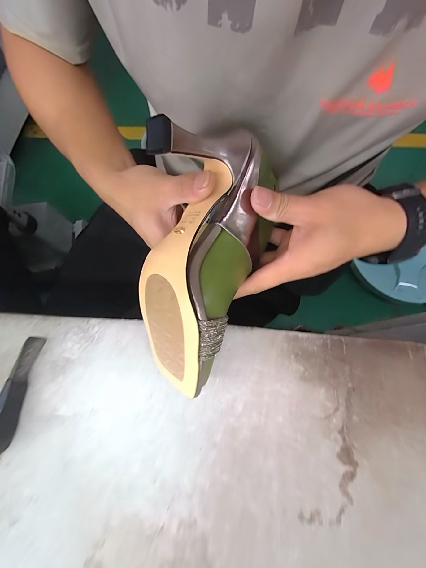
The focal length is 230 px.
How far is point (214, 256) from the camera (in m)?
0.14
